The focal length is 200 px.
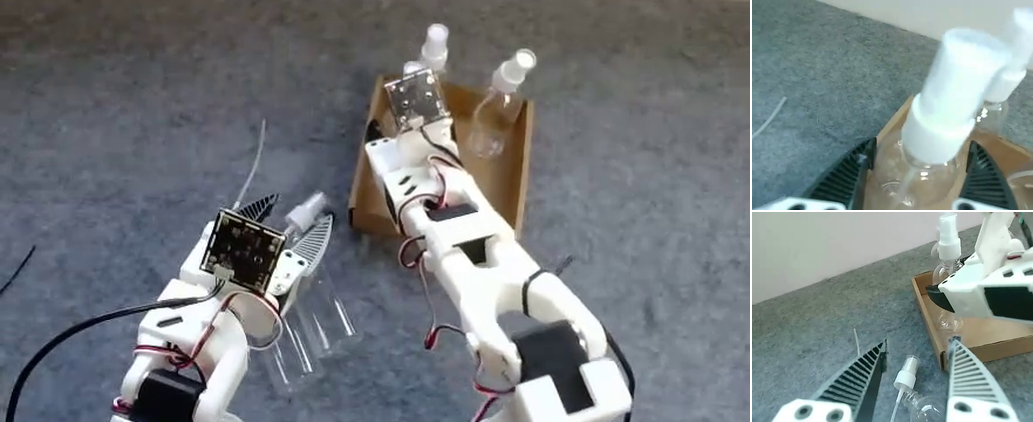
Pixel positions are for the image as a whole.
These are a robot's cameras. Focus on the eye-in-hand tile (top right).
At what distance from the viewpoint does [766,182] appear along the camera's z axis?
6.45 inches

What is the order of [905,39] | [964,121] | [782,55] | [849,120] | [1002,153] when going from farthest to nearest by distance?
[905,39] → [782,55] → [849,120] → [1002,153] → [964,121]

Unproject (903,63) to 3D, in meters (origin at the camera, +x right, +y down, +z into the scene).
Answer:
(0.009, -0.058, 0.272)

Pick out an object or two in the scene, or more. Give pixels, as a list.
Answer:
- upright bottle (927, 175)

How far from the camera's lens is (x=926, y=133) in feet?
0.21

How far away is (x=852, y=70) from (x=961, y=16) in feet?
0.57

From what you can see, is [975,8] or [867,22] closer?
[975,8]

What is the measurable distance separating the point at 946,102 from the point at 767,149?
0.607ft

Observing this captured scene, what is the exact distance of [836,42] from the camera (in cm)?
28.3

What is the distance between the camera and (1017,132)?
0.22 meters

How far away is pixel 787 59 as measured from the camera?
9.95 inches

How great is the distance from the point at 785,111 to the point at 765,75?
0.06 m

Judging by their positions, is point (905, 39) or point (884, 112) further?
point (905, 39)

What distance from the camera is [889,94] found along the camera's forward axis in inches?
9.26

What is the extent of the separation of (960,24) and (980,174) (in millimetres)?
258

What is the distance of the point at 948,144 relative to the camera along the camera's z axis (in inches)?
2.54

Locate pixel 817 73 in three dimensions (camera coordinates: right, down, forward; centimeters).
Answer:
(-9.8, -3.9, 24.4)

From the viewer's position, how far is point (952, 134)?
62mm
